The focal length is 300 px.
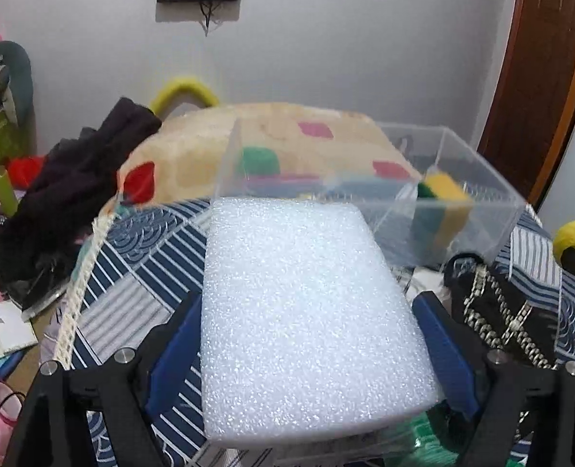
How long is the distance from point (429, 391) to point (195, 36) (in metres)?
1.564

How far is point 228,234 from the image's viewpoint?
13.4 cm

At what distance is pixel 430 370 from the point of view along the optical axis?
0.281 ft

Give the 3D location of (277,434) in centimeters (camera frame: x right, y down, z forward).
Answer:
(-0.4, 5.8, 7.1)

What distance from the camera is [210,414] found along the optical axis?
0.242 ft

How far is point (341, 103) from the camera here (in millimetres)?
1596

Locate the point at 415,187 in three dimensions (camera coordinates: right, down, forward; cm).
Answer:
(16.0, -5.6, 34.5)

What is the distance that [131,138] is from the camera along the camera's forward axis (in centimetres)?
66.4

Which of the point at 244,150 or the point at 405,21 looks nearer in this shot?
the point at 244,150

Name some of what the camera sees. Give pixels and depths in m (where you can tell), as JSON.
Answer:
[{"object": "white foam block", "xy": [307, 315], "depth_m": 0.104}, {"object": "blue striped cloth", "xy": [142, 272], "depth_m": 0.240}, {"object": "yellow-green sponge", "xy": [442, 211], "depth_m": 0.200}, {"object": "green ball", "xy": [258, 161], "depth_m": 0.336}, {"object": "clear plastic box", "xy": [471, 175]}, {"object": "patterned cream cushion", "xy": [196, 146], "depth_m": 0.563}]

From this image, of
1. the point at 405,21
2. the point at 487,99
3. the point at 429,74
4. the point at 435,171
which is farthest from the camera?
the point at 487,99

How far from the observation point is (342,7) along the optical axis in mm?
1216

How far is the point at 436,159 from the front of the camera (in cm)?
34.3

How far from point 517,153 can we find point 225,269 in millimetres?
2250

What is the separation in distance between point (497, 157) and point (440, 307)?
232.3 centimetres

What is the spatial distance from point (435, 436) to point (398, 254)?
0.148 meters

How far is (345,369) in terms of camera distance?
0.088 m

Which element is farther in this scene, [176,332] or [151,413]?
[176,332]
